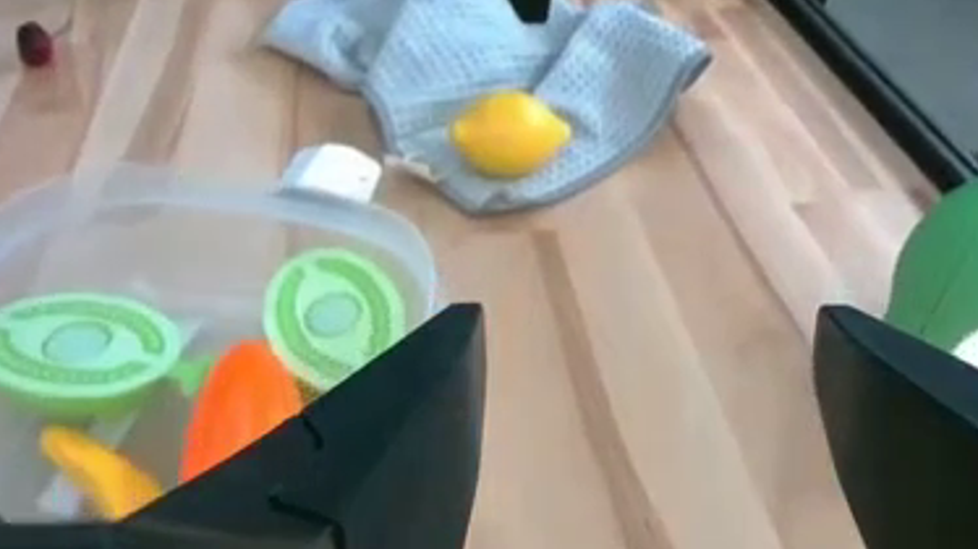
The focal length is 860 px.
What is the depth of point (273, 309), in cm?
31.3
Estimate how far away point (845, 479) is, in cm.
9.8
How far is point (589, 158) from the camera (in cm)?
46.5
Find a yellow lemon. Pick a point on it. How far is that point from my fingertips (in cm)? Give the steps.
Where the fingertips would meet: pixel (676, 341), depth ≈ 10.9 cm
Yellow lemon: pixel (511, 134), depth ≈ 42.5 cm
Ahead = object depth − fingertip depth = 42.5 − 10.9 = 31.6 cm
Right of the fingertips ≈ -5.1 cm
Down from the fingertips ≈ -4.9 cm
Total distance = √(ahead² + right² + down²) = √(31.6² + (-5.1)² + (-4.9)²) = 32.4 cm
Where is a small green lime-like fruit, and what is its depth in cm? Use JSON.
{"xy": [69, 351], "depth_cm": 28.1}
